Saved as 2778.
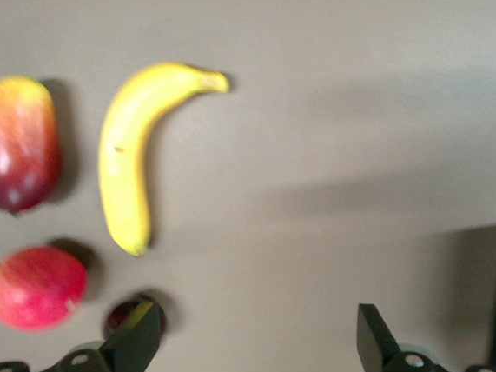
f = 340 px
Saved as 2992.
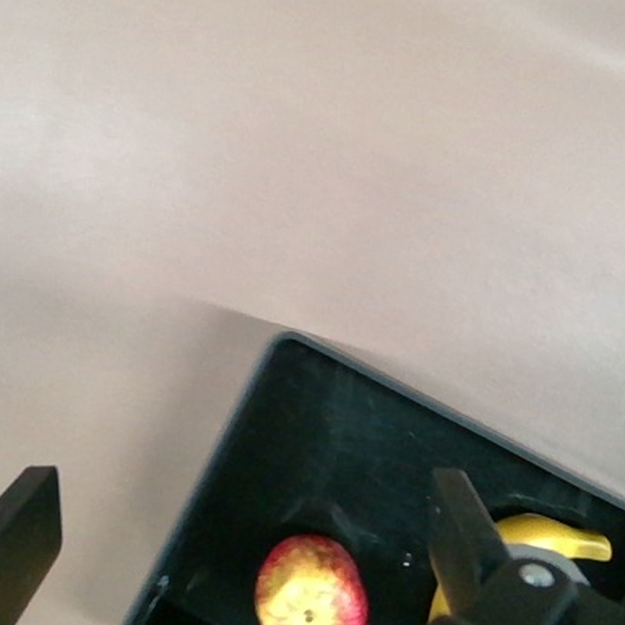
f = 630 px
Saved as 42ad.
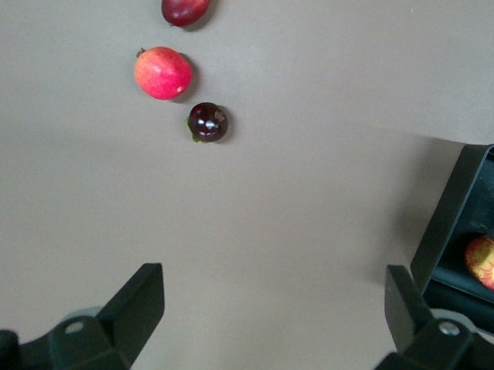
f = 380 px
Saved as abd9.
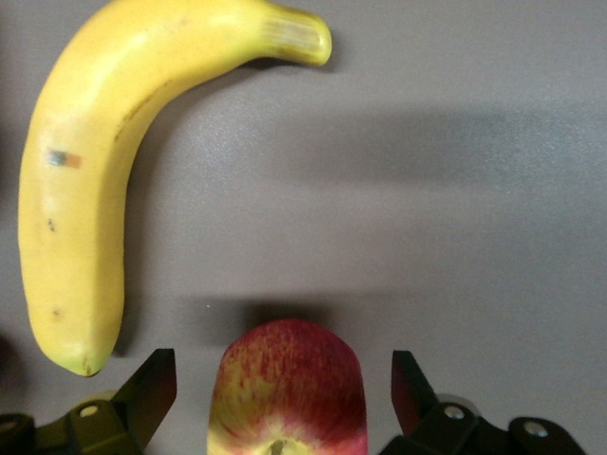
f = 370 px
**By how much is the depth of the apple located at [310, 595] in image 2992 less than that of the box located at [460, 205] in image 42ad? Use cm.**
10.6 centimeters.

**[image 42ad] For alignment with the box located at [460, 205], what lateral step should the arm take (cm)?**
Right by 22.4 centimeters.

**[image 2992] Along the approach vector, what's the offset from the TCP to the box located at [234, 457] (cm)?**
28.4 centimeters.

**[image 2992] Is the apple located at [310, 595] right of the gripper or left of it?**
Right.

